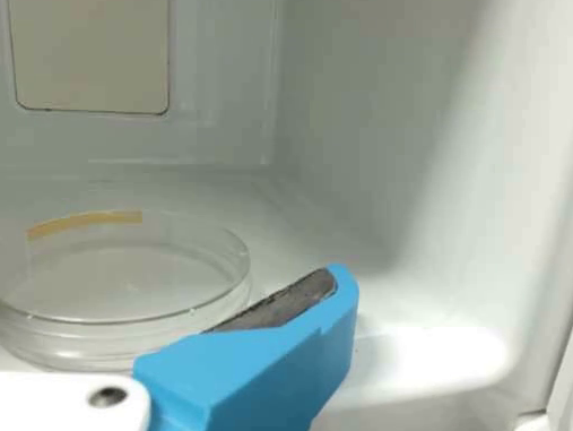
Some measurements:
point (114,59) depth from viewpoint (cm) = 35
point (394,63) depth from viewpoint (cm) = 24
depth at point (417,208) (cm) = 22
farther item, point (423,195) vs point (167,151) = point (167,151)
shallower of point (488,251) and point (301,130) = point (488,251)
